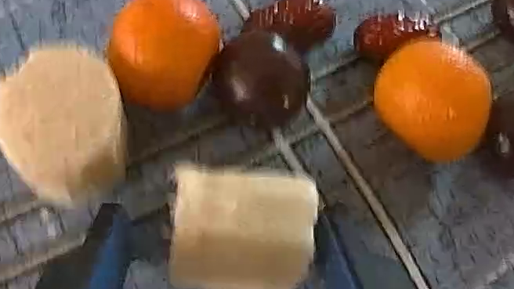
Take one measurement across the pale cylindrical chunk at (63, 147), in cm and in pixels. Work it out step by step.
Actual span ≈ 4.1 cm
Endpoints: (46, 45), (73, 205)
Apparent span = sqrt((73 - 46)^2 + (205 - 45)^2) = 162 px
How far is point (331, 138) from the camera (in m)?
0.145
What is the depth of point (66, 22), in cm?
15.6
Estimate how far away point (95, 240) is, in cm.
10.0
